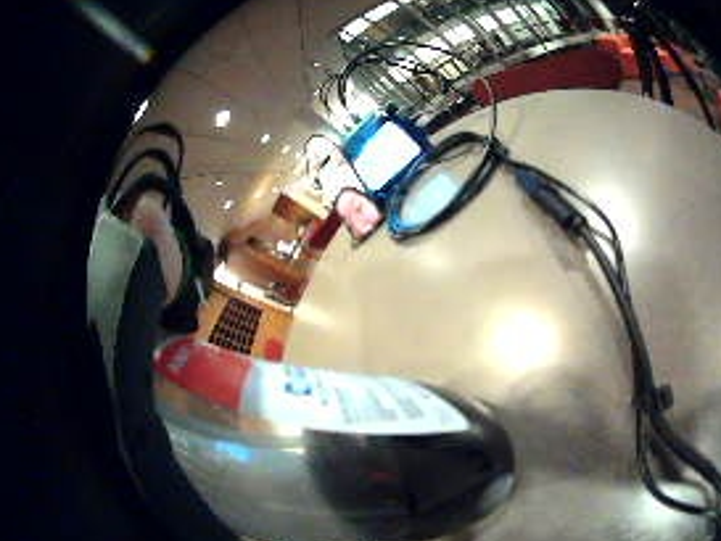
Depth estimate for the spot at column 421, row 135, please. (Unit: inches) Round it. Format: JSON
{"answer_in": 11}

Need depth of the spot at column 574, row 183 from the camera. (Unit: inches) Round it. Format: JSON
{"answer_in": 3}

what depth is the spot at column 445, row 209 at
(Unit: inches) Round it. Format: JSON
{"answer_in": 6}

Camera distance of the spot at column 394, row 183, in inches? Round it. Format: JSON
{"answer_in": 13}

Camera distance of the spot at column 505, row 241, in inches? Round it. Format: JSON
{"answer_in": 4}

